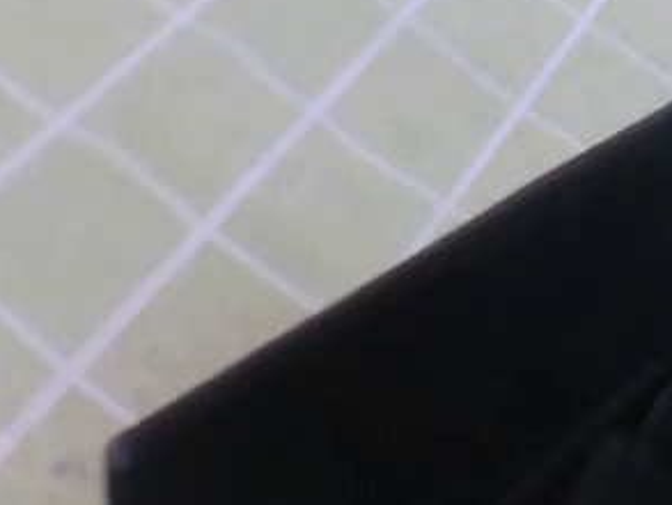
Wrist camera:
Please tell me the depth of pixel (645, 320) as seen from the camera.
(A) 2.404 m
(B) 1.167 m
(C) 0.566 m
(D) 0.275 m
D
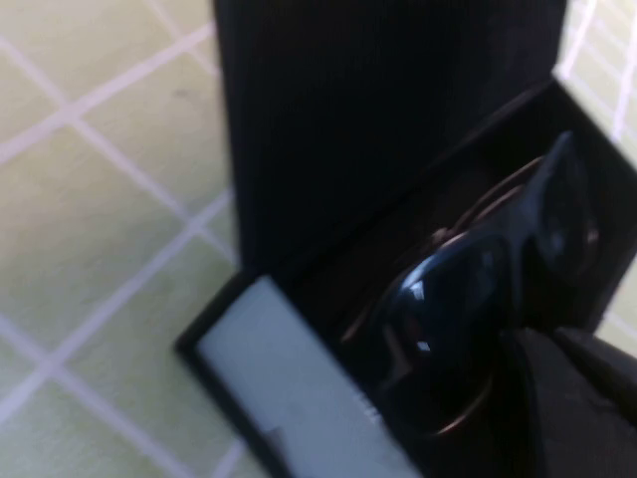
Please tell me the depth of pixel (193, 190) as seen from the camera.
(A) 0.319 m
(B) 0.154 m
B
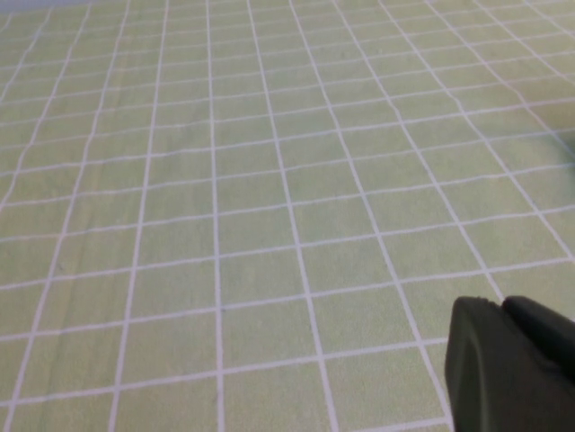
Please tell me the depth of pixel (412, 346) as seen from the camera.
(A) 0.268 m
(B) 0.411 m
A
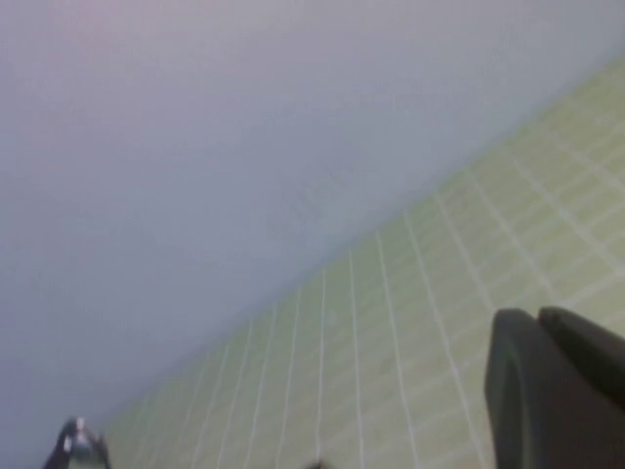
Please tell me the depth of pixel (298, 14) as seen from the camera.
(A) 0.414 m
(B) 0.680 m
B
